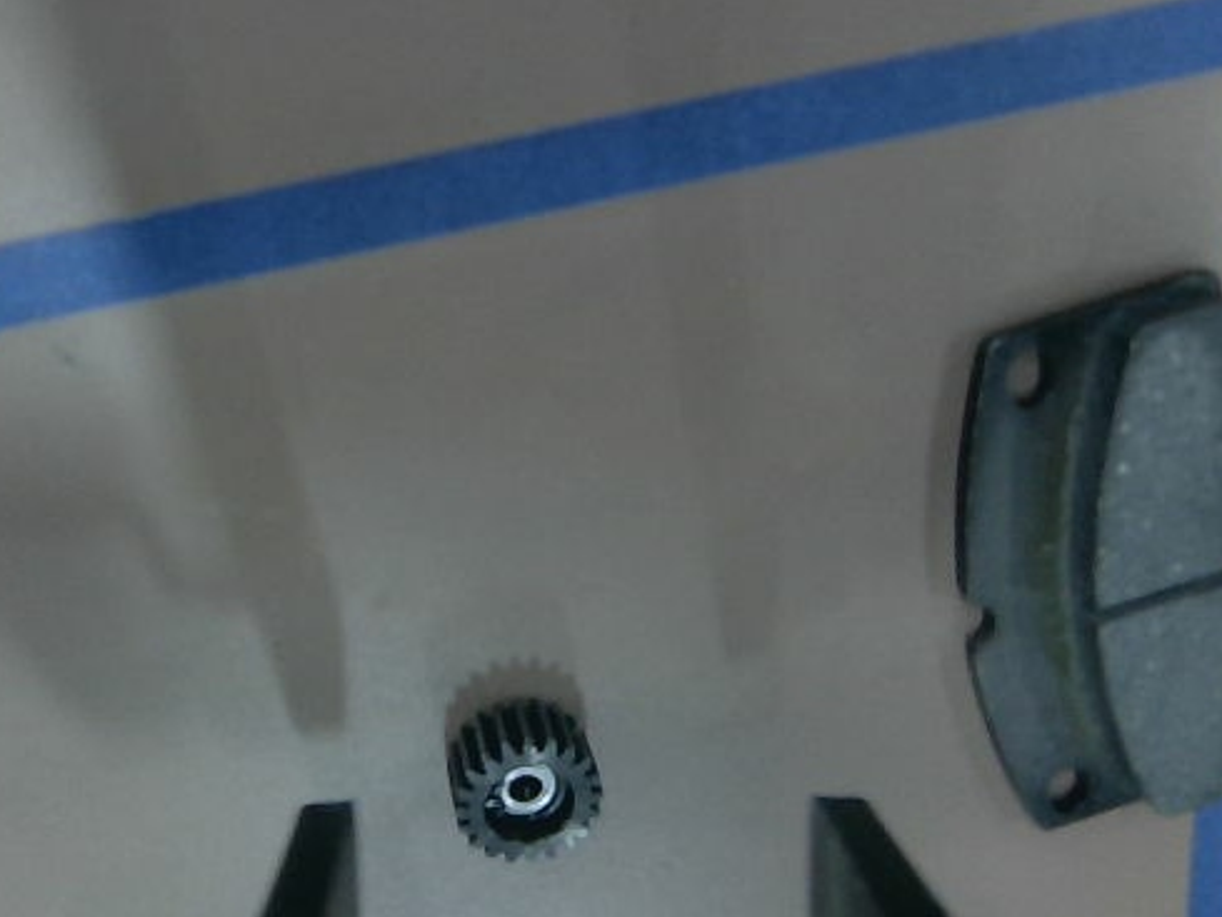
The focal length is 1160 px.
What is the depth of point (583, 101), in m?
0.142
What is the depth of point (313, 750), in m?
0.170
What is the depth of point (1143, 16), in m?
0.149
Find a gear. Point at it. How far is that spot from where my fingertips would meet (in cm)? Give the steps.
Where the fingertips would meet: pixel (581, 857), depth ≈ 16.0 cm
Gear: pixel (526, 780), depth ≈ 17.1 cm
Ahead = object depth - fingertip depth = 17.1 - 16.0 = 1.1 cm
Right of the fingertips ≈ -0.7 cm
Down from the fingertips ≈ -0.7 cm
Distance = sqrt(ahead^2 + right^2 + down^2) = sqrt(1.1^2 + (-0.7)^2 + (-0.7)^2) = 1.5 cm
